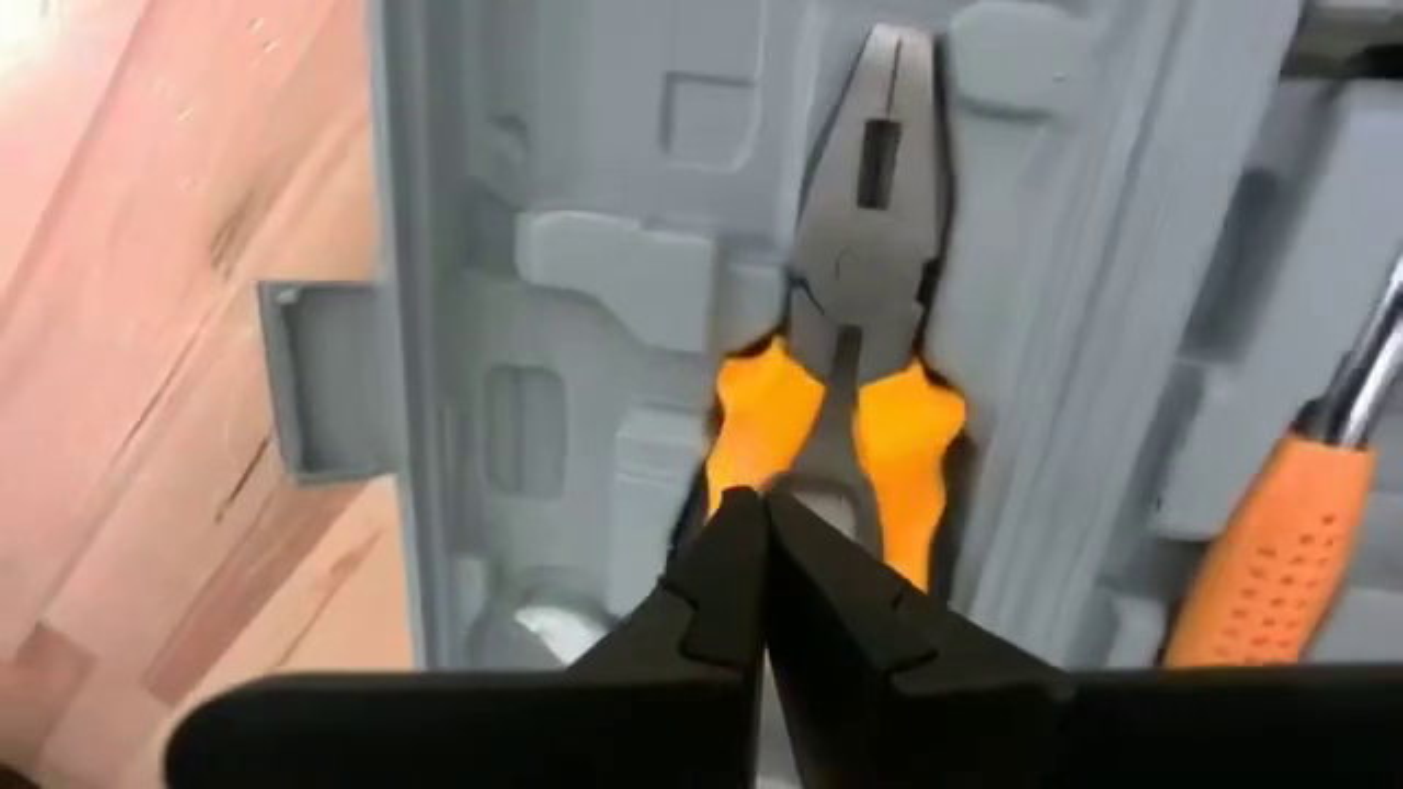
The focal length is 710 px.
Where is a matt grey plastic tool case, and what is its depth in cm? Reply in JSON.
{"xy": [1176, 239], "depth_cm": 11.7}
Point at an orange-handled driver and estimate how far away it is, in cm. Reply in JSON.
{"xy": [1279, 555], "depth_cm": 13.5}
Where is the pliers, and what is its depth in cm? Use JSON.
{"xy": [873, 215], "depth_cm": 12.3}
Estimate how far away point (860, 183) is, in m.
0.12
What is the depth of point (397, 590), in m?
0.19
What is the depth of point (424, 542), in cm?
15.7
